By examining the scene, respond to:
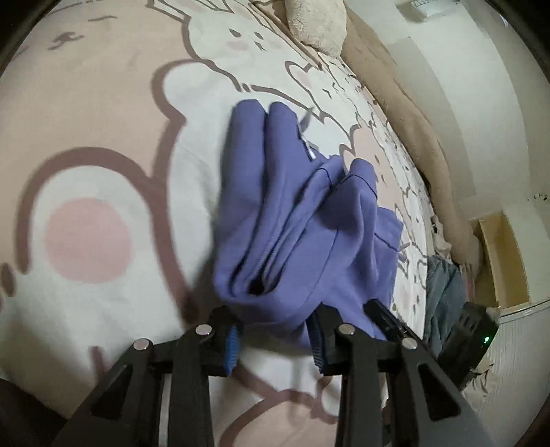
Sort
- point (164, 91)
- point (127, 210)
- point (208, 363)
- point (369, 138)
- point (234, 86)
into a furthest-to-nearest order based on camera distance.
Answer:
point (369, 138), point (234, 86), point (164, 91), point (127, 210), point (208, 363)

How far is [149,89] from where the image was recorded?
0.341 feet

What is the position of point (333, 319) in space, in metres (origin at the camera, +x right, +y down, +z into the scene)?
(0.028, 0.038, 0.088)

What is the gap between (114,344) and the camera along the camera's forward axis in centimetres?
6.6

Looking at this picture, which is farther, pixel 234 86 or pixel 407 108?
pixel 407 108

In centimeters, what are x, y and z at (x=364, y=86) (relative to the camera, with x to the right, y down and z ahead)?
(38.8, -62.8, 66.2)

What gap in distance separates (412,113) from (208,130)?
997mm

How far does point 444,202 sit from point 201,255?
126.7cm

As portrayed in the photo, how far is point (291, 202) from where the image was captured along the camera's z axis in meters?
0.128

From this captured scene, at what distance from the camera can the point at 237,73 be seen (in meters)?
0.180

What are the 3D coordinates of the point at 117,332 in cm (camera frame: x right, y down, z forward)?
(-7.0, 4.4, 6.9)

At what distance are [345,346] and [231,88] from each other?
0.721ft

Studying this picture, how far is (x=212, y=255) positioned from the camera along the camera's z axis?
4.54 inches

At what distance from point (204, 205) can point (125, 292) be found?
0.220 feet

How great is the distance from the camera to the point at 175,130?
0.377ft

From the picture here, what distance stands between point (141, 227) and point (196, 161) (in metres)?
0.056

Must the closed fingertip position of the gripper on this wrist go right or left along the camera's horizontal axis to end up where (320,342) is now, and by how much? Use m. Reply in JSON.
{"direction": "right", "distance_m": 0.020}

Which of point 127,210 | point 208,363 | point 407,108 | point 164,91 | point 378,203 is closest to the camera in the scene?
point 208,363

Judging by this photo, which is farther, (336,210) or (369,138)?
(369,138)

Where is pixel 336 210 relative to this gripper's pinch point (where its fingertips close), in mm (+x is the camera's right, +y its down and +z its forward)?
(42, -51, 2)

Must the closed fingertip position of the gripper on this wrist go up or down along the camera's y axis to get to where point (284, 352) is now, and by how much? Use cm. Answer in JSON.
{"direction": "down", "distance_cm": 4.6}

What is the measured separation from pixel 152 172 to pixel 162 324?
0.264ft

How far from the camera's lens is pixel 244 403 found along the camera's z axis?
0.327 feet

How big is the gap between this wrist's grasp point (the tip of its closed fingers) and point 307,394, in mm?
98

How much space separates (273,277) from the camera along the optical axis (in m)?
0.102

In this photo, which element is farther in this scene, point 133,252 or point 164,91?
point 164,91

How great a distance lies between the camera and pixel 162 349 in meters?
0.068
